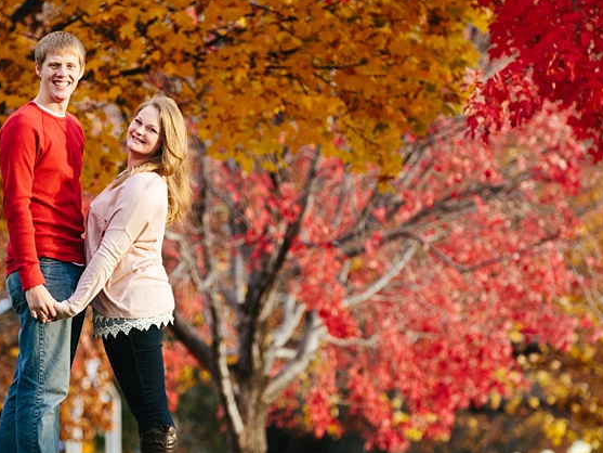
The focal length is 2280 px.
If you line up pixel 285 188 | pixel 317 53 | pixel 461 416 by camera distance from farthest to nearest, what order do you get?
pixel 461 416 > pixel 285 188 > pixel 317 53

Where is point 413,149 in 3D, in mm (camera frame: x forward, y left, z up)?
(26624, -1300, 902)

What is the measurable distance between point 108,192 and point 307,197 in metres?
14.4

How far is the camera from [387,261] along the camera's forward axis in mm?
32622

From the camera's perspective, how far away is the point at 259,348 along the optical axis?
84.6 feet

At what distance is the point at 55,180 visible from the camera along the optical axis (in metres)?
11.0

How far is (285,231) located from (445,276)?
6568 mm

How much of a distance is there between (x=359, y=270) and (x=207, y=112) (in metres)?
17.4

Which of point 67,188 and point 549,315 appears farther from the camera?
point 549,315

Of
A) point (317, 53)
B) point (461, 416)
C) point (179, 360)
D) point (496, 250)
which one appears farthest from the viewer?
point (461, 416)

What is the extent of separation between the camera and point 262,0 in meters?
17.4

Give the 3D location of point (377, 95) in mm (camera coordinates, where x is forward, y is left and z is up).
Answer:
(17485, -580, 999)

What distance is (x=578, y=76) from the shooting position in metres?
15.0

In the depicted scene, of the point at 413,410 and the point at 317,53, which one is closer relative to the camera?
the point at 317,53

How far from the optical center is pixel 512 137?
35747 millimetres

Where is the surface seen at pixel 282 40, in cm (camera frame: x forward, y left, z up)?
(1750, 15, 142)

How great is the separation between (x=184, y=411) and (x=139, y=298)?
4682cm

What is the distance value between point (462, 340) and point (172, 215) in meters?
21.4

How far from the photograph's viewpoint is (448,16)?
688 inches

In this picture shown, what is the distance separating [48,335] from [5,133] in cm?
99

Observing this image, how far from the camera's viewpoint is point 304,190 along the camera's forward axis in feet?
87.0

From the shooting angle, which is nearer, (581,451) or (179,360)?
(179,360)

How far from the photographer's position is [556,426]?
38.9 meters
